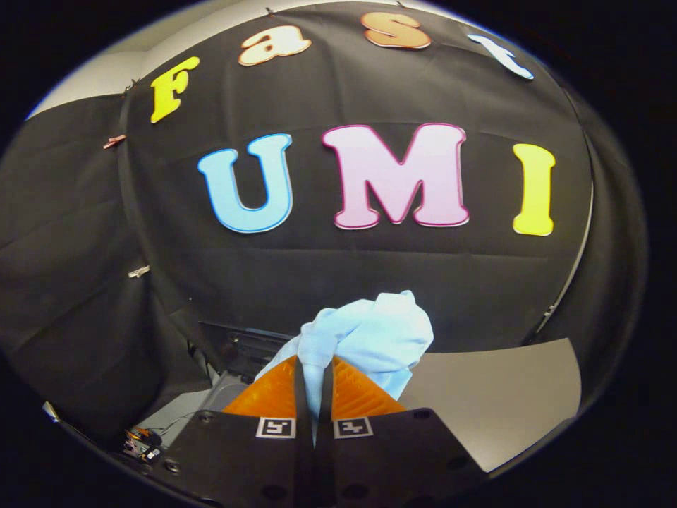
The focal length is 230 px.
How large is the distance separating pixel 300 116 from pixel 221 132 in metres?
0.257

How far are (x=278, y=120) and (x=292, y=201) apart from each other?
0.879 feet

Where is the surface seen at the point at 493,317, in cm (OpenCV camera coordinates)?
(53.6, 23.5, 63.3)

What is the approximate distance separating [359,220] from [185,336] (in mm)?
1101

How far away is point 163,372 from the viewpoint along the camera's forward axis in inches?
34.56

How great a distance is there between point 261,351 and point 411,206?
0.514 m

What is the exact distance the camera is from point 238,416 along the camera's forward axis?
58mm

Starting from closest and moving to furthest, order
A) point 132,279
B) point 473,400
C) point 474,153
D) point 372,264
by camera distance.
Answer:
point 473,400 → point 474,153 → point 372,264 → point 132,279

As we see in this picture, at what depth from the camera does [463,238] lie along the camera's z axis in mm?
552

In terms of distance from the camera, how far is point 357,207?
58.2cm

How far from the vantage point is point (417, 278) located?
0.630 metres

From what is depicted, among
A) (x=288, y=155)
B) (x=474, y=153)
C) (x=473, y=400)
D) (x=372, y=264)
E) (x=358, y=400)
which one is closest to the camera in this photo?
(x=358, y=400)

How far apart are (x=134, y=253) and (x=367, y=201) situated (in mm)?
981

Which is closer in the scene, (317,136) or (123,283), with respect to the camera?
(317,136)

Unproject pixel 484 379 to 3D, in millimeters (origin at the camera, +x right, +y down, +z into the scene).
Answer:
(224, 206, 241)

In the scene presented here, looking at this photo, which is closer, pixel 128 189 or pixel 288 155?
pixel 288 155

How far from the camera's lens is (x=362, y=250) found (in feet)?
2.067

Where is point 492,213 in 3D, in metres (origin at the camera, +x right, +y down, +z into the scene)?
(0.409, -0.126, 0.504)

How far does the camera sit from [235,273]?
0.747 m

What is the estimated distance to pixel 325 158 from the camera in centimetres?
53.8

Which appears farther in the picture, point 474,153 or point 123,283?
point 123,283

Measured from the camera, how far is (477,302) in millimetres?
621

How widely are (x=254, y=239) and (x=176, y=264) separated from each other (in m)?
0.440
